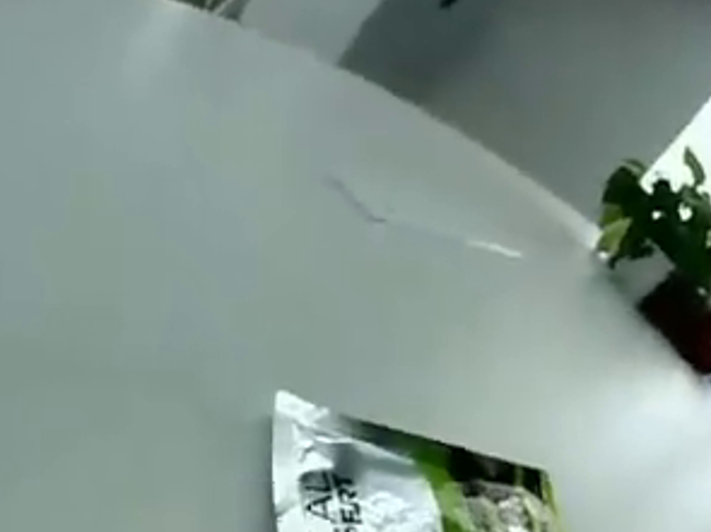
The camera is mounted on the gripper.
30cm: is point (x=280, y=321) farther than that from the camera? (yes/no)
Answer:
no
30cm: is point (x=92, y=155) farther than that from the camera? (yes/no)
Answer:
no
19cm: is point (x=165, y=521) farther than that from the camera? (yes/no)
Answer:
no
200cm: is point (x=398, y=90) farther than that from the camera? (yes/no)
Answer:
yes
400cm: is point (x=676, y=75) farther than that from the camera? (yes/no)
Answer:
no
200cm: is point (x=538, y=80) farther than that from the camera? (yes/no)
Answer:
yes
